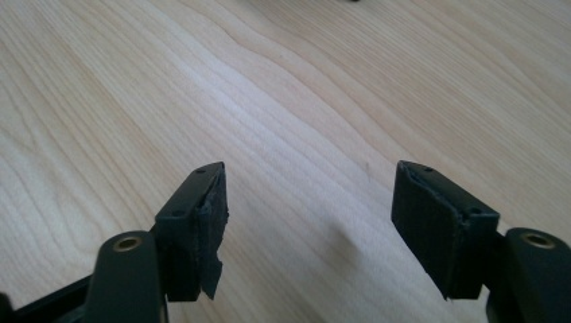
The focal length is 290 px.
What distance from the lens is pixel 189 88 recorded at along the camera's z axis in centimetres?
14.7

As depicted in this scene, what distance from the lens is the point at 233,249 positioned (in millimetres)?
117

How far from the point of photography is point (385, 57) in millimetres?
174

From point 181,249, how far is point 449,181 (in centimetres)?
7.3

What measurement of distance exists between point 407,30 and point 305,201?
136mm

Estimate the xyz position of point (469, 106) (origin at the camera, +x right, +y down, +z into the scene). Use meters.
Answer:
(0.104, -0.031, 0.165)

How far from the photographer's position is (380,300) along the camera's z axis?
115mm

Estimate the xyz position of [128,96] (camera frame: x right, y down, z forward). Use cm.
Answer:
(-7.6, -3.1, 14.1)

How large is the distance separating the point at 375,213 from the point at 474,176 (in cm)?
5.8

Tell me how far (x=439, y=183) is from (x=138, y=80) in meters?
0.14

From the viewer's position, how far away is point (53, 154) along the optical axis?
0.409 feet

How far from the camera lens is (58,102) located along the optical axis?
0.14m

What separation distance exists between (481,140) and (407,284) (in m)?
0.09

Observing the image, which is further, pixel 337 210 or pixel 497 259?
pixel 337 210

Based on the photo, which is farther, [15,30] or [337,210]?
[15,30]

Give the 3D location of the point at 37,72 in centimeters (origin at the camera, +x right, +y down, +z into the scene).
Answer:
(-12.0, -4.3, 14.0)

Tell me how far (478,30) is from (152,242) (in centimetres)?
23.4

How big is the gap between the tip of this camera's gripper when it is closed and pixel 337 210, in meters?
0.03

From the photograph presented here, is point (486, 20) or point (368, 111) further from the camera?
point (486, 20)

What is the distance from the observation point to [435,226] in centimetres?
7.5

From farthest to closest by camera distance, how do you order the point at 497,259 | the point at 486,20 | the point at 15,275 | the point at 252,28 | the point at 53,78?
the point at 486,20, the point at 252,28, the point at 53,78, the point at 15,275, the point at 497,259

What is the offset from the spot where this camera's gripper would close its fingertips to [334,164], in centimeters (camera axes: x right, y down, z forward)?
(1.5, -0.5, 2.6)

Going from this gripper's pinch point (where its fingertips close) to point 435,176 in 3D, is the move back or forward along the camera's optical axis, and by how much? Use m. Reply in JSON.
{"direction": "back", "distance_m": 0.029}

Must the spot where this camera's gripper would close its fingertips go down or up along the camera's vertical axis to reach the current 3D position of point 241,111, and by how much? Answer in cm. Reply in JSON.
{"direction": "up", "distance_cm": 3.1}

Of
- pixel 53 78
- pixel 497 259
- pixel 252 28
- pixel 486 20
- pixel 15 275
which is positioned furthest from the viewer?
pixel 486 20

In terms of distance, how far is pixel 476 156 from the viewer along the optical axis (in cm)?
15.0

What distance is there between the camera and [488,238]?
0.07 metres
